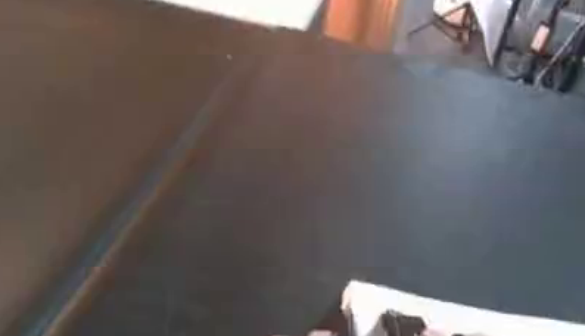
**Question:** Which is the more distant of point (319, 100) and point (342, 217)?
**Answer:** Point (319, 100)

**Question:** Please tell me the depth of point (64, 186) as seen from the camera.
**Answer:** Approximately 0.285 m

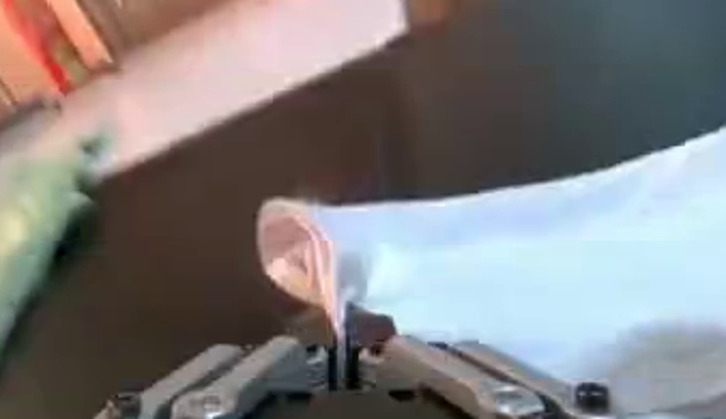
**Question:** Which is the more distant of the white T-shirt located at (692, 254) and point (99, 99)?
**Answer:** Point (99, 99)

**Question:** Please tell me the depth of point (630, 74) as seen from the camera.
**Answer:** Approximately 0.395 m

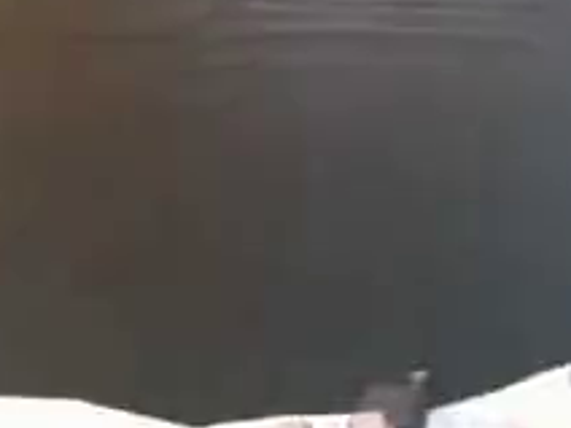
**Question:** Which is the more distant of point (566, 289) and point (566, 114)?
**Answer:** Point (566, 114)

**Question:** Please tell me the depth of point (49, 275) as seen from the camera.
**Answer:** Approximately 0.287 m

